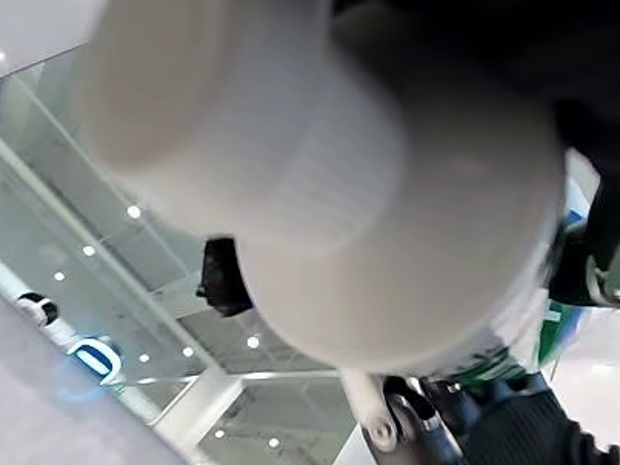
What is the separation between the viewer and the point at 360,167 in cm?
5.9

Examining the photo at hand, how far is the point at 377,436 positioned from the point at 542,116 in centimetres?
11.2

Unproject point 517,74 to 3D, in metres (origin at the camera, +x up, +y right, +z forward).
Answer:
(0.020, 0.027, 0.062)

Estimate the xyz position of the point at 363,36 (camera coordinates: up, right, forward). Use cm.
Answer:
(2.5, 0.7, 6.3)

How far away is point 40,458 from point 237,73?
1.745 ft

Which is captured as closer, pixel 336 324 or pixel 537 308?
pixel 336 324

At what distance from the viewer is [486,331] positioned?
7.5cm

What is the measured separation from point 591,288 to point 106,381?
520 millimetres

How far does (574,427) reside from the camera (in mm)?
146

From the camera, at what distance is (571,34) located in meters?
0.05

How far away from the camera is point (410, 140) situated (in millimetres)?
66

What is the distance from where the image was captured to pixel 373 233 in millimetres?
66

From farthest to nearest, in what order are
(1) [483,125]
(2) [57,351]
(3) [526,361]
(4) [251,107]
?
(2) [57,351] > (3) [526,361] > (1) [483,125] > (4) [251,107]

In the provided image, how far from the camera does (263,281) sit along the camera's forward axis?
0.227 ft

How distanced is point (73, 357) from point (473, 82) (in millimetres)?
531

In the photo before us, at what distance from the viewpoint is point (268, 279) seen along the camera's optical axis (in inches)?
2.71

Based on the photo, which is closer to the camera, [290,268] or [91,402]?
[290,268]

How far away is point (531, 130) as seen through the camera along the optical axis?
0.223ft

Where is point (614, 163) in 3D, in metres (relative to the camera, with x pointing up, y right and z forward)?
(0.010, 0.045, 0.068)

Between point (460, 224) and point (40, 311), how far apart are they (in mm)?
515

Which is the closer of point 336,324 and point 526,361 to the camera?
point 336,324

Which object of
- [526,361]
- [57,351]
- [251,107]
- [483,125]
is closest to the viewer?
[251,107]
